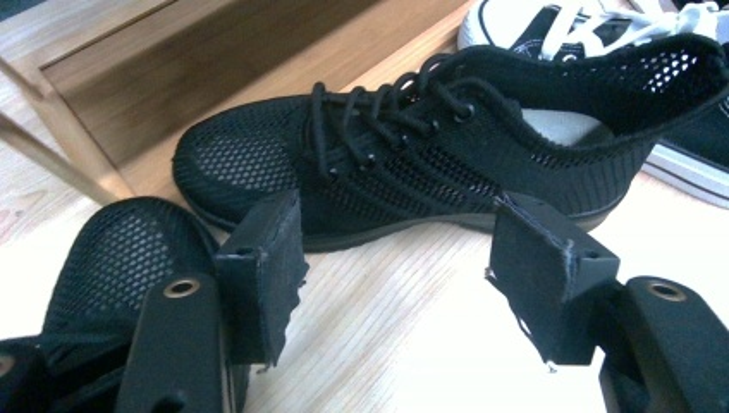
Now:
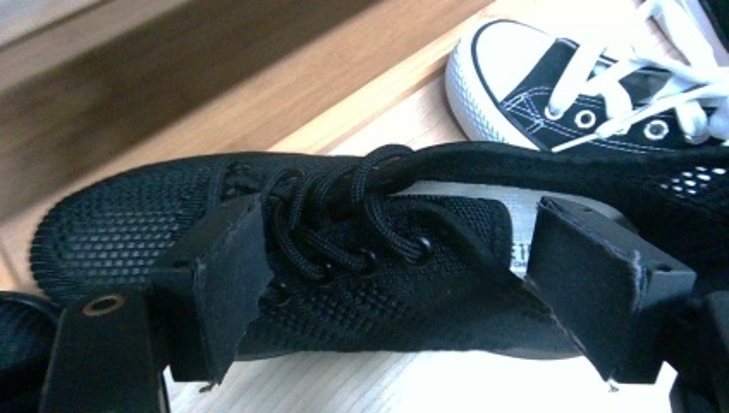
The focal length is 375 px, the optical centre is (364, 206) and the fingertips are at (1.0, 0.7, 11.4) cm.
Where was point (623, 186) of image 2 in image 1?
[596, 85]
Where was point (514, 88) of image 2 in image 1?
[514, 43]
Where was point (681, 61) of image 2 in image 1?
[637, 11]
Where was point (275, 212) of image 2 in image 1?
[362, 110]
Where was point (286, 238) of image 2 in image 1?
[375, 120]
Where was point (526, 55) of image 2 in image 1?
[522, 17]
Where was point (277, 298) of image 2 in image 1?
[364, 170]
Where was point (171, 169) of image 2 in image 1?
[269, 102]
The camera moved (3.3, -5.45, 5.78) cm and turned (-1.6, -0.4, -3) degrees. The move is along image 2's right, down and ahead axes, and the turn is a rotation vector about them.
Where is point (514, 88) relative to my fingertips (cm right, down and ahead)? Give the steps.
Match in image 1: (514, 43)
Lens distortion: small
Corrected for the turn = (514, 43) rotated by (1.6, 0.4, 3) degrees = (528, 38)
Parallax in y = 38 − 88 = -50 px
Pixels from centre = 38 − 206 = -168 px
Depth = (focal length × move down − pixels from centre × move ahead) / parallax = (375 × (-5.45) − (-168) × 5.78) / (-50) = (-2043.75 − (-971.04)) / (-50) = -1072.71 / (-50) = 21.5 cm
Right of the camera = (x − centre x) × depth / focal length = (514 − 364) × 21.5 / 375 = 8.6 cm
Down from the camera = (y − centre y) × depth / focal length = (88 − 206) × 21.5 / 375 = -6.8 cm
Offset = (right, down, depth) − fingertips = (8.6, -6.8, 21.5) − (1.0, 0.7, 11.4) = (7.6, -7.5, 10.1) cm
Is that point where the fingertips would close? no
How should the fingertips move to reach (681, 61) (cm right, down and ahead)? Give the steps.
Match in image 1: (637, 11)
Lens distortion: small
Corrected for the turn = (637, 11) rotated by (1.6, 0.4, 3) degrees = (655, 11)
Parallax in y = 11 − 61 = -50 px
Pixels from centre = 11 − 206 = -195 px
Depth = (focal length × move down − pixels from centre × move ahead) / parallax = (375 × (-5.45) − (-195) × 5.78) / (-50) = (-2043.75 − (-1127.1)) / (-50) = -916.65 / (-50) = 18.3 cm
Right of the camera ≈ 15.7 cm
Down from the camera ≈ -7.2 cm
Offset = (right, down, depth) − fingertips = (15.7, -7.2, 18.3) − (1.0, 0.7, 11.4) = (14.7, -7.9, 6.9) cm
Is that point where the fingertips would close? no
